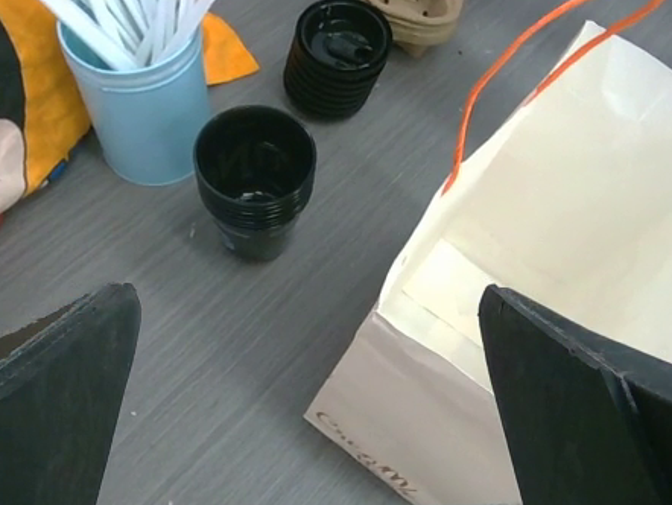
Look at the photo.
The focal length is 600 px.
direction to move the bag at x=601, y=206 to reach the blue cup, left or right: left
The blue cup is the target; the vertical direction the bag at x=601, y=206 needs to travel in the image is up.
